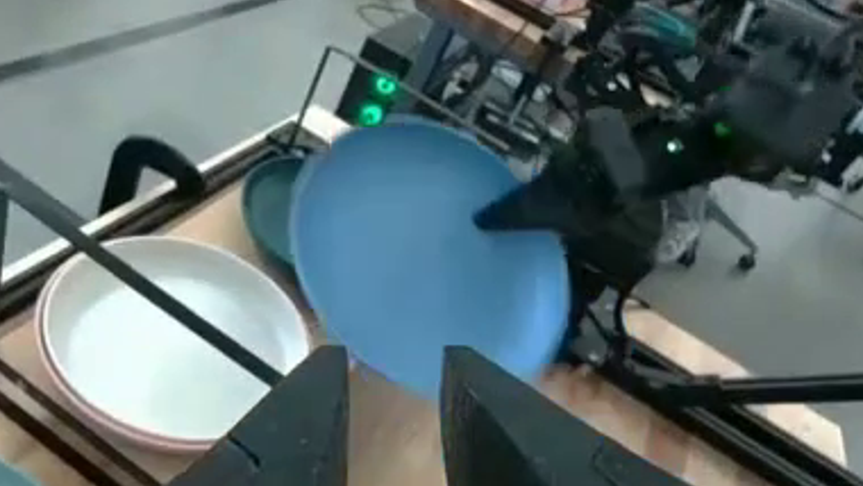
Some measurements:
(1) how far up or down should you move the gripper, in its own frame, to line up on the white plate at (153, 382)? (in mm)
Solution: Move 206 millimetres down.
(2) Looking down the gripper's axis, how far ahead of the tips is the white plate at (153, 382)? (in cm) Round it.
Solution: It's 35 centimetres.
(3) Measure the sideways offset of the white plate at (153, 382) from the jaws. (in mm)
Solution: Best guess: 139 millimetres left.
